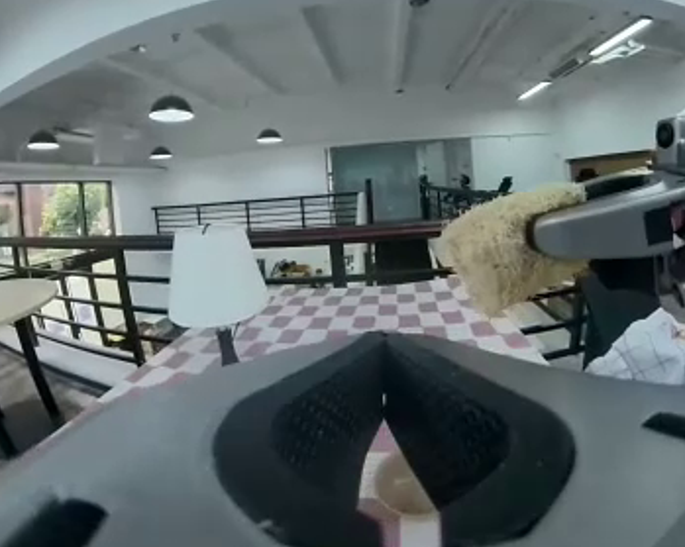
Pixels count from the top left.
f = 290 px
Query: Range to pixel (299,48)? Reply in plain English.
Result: The depth is 12.9 feet.
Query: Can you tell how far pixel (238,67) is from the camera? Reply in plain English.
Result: 13.6 feet.
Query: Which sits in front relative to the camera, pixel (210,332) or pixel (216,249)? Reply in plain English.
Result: Should be pixel (216,249).
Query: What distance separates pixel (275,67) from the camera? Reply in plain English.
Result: Roughly 14.9 feet.
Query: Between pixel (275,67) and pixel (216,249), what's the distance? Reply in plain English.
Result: Around 18.2 feet.
